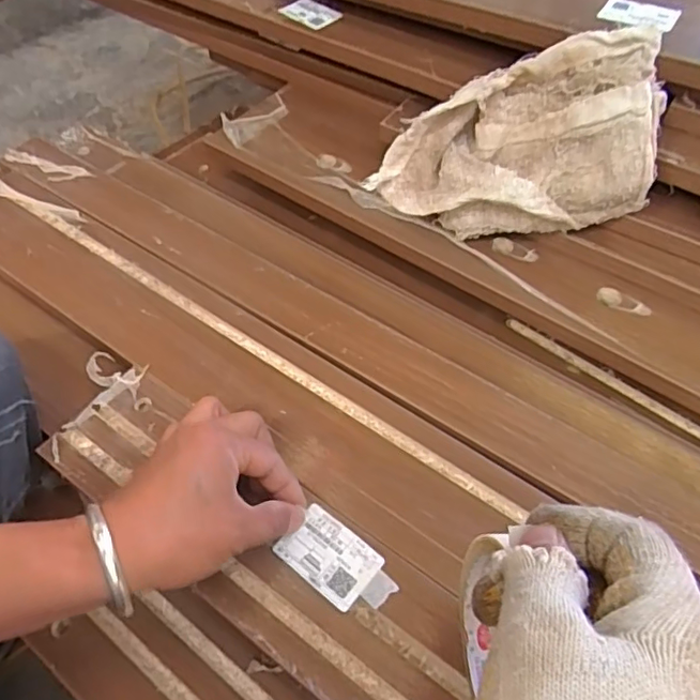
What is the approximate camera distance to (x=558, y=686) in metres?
0.18

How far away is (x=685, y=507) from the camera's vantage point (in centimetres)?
39.9

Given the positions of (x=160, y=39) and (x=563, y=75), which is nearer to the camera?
(x=563, y=75)

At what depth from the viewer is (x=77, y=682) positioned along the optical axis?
0.37 metres

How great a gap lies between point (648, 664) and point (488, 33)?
53.3 cm

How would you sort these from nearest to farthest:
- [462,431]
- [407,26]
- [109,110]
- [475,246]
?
[462,431] < [475,246] < [407,26] < [109,110]

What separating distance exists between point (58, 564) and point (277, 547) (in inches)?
5.18

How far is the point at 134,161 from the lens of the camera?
63.8 centimetres

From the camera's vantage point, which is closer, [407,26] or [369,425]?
[369,425]

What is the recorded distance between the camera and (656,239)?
49.3 cm

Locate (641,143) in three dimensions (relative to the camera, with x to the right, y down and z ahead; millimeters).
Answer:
(220, -155, 452)

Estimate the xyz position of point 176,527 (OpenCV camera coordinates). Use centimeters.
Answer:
(-8.8, 8.9, 30.3)

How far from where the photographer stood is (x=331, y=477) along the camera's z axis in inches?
16.05

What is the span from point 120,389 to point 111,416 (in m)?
0.02

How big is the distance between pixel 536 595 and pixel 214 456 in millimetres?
191

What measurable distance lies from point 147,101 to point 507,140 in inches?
37.60

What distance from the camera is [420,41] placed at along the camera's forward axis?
58.6 centimetres

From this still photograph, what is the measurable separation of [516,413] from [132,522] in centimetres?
26.7

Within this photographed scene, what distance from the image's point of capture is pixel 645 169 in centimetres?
45.4

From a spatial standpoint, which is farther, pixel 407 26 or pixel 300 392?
pixel 407 26

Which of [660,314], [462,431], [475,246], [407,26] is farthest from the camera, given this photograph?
[407,26]

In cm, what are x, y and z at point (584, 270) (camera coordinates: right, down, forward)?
(19.9, -6.8, 50.9)

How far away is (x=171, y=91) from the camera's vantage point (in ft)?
3.83
